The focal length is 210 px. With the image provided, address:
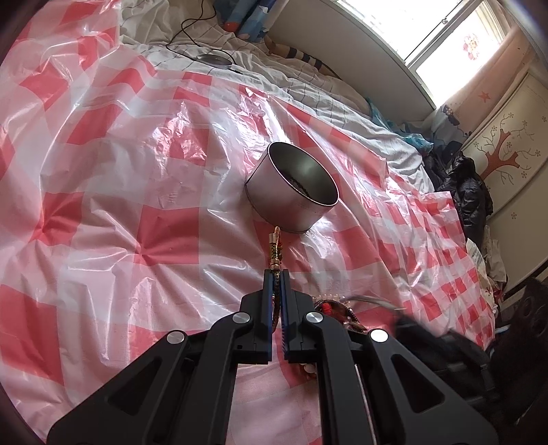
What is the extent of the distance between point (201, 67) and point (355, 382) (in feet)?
1.820

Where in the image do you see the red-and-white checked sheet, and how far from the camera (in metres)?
(137, 192), 0.153 metres

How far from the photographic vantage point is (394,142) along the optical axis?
77.4 centimetres

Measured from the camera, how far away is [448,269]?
0.473 m

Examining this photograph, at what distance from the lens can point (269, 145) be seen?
0.219 m

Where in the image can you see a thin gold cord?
[275, 245]

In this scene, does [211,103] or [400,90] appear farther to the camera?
[400,90]

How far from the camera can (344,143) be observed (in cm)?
45.5

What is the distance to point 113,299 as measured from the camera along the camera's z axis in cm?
10.3

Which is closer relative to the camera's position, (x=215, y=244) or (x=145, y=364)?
(x=145, y=364)

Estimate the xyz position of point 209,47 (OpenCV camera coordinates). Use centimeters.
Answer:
(-19.4, -53.9, 45.9)

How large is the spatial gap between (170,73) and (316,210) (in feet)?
1.187

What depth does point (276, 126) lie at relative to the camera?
34.6 cm

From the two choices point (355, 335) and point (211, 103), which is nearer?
point (355, 335)

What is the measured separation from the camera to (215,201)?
0.624 feet

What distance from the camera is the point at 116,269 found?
0.120m

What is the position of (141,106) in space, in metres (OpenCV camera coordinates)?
(-0.159, -0.142, 0.192)

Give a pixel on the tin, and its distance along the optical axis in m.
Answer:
(291, 192), 0.192 m

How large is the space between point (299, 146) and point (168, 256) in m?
0.287

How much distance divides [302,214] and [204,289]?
4.60 inches
